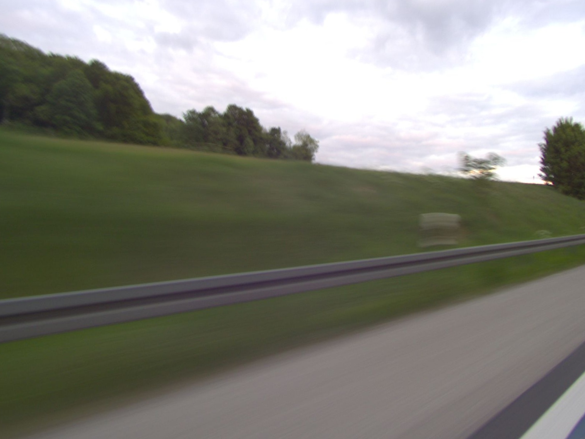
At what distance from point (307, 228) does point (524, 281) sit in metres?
4.83

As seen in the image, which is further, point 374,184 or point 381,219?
point 374,184

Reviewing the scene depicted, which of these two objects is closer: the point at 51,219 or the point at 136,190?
the point at 51,219

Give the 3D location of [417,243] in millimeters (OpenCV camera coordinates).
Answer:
(3716, 694, 11315)

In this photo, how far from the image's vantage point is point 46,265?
5.63 metres

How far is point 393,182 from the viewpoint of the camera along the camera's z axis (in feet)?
53.0

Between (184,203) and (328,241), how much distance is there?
3.50 metres

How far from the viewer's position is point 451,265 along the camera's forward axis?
22.7ft

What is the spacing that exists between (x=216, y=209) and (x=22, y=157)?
12.7ft

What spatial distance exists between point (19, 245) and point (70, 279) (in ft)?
3.70

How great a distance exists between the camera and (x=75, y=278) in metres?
5.40

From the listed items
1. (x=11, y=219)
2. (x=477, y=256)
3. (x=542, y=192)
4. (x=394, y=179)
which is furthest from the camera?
(x=542, y=192)

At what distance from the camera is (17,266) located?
5.46 metres

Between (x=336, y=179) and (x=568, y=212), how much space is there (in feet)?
72.4

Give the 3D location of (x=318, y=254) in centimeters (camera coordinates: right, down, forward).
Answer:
(58, 75, 860)

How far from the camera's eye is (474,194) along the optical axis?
18.4 meters

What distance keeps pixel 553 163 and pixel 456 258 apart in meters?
41.0

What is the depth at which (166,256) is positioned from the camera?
6769 millimetres

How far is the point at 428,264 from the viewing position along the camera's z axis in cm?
643

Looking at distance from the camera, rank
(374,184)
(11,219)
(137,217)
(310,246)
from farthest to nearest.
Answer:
(374,184)
(310,246)
(137,217)
(11,219)

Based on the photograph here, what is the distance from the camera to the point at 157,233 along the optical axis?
23.0 feet

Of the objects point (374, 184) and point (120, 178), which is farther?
point (374, 184)

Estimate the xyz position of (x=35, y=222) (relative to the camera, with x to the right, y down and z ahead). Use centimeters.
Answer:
(-409, 5, 620)
